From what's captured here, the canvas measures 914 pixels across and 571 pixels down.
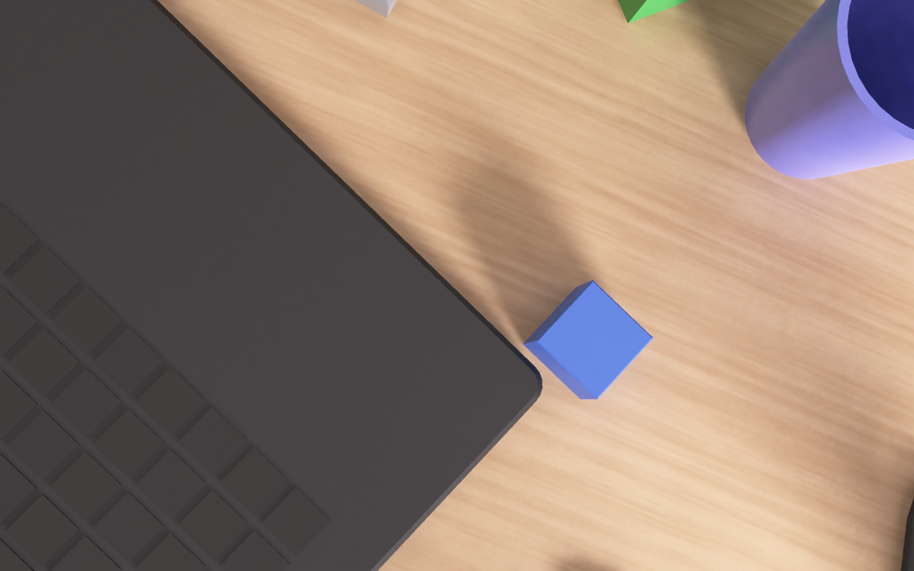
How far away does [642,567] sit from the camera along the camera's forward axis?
42.3cm

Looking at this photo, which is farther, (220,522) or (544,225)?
(544,225)

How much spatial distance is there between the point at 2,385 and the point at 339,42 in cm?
16.3

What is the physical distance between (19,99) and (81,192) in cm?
3.7

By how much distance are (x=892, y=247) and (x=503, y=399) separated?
0.515ft

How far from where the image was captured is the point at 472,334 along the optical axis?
41.0 centimetres

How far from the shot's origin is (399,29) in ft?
1.41

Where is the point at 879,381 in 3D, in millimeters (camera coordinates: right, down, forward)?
(153, 35, 438)

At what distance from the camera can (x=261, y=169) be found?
1.336 ft

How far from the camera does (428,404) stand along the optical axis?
40.6 cm

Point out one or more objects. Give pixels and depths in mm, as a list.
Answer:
- block (588, 340): 400 mm

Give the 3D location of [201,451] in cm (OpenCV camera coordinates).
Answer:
(-8.3, 5.4, 39.6)

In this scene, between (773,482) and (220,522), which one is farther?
(773,482)

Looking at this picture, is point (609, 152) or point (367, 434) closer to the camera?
point (367, 434)

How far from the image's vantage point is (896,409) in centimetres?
43.8

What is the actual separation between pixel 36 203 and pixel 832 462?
29.0cm

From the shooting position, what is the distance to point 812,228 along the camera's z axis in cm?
44.1

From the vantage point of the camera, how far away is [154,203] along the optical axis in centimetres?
40.2
